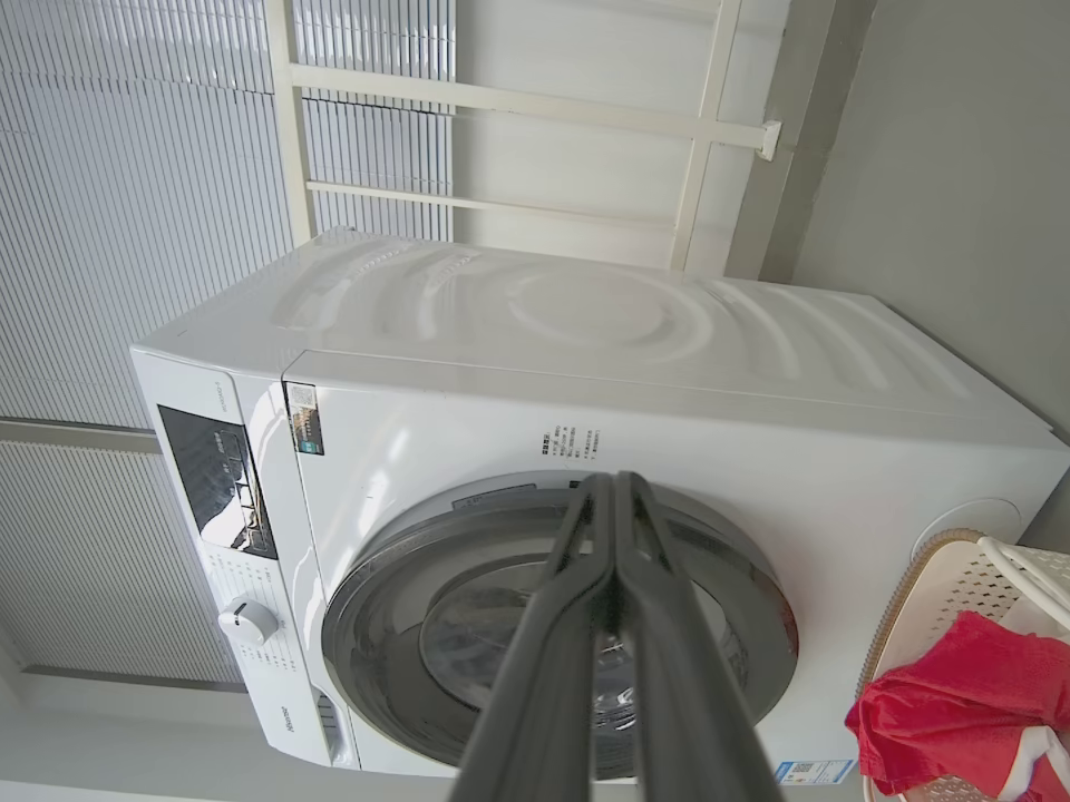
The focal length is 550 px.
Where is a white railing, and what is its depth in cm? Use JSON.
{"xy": [298, 76], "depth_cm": 112.6}
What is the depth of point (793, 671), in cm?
60.3
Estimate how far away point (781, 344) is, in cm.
64.5
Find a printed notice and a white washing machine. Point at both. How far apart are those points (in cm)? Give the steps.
Printed notice: at (570, 443), depth: about 49.4 cm
White washing machine: at (406, 382), depth: about 47.4 cm
Difference across the image: about 15.1 cm
Depth difference = 49.4 - 47.4 = 2.0 cm
Total distance = sqrt(difference across the image^2 + depth difference^2) = sqrt(15.1^2 + 2.0^2) = 15.2 cm
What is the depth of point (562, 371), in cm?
52.0
